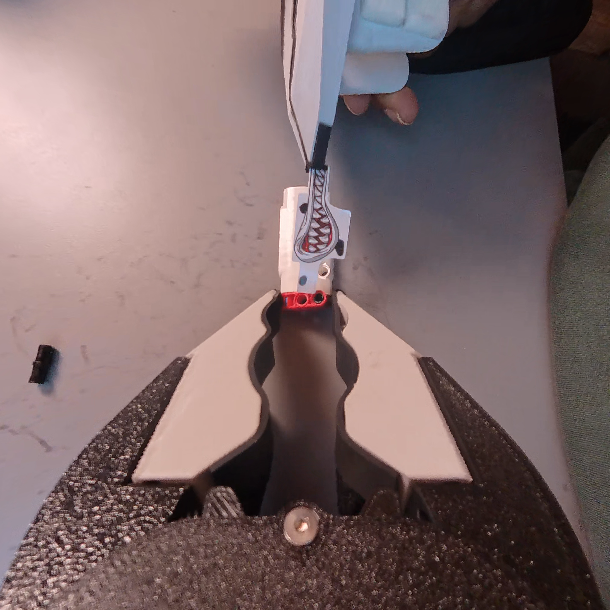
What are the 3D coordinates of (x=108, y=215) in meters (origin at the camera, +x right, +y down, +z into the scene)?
(-0.094, -0.042, 0.155)

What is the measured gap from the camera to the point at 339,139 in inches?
7.44

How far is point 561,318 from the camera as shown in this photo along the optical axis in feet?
0.57

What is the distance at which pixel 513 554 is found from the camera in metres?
0.05

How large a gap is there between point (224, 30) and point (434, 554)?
25.9cm

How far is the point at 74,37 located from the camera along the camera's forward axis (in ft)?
0.59

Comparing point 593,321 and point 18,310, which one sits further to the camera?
point 593,321

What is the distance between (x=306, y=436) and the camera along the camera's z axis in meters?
0.14

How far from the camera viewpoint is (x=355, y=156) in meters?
0.19

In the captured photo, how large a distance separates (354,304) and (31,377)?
133 millimetres

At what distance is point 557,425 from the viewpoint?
158 millimetres

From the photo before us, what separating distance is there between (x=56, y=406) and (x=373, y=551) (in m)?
0.14

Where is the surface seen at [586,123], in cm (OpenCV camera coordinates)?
(27.4, -17.4, 31.3)

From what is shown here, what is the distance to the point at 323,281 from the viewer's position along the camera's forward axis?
0.15m

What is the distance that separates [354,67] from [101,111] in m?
0.13

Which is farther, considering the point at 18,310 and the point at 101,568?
the point at 18,310

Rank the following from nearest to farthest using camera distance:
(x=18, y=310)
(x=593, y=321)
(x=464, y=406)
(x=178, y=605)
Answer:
(x=178, y=605), (x=464, y=406), (x=18, y=310), (x=593, y=321)

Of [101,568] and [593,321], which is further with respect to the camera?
[593,321]

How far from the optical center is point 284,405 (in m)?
0.14

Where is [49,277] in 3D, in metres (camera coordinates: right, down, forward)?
(-0.114, -0.011, 0.143)

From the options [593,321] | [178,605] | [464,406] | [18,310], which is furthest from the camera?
[593,321]

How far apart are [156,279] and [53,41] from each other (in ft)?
0.46

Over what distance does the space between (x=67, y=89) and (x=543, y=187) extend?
0.28 metres
